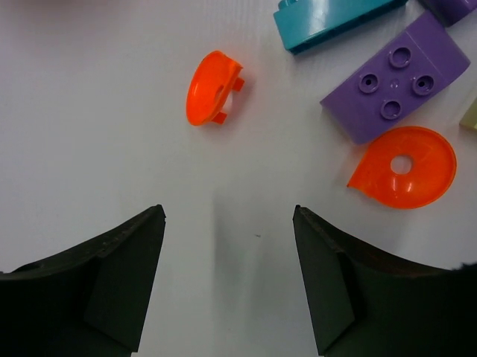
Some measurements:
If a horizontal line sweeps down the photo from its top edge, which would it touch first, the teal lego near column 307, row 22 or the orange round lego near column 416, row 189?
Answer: the teal lego
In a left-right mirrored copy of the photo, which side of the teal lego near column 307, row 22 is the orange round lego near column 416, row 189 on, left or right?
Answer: left
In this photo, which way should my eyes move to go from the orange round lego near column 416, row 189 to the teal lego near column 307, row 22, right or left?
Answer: left
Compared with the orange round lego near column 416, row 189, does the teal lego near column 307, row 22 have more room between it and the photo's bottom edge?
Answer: yes
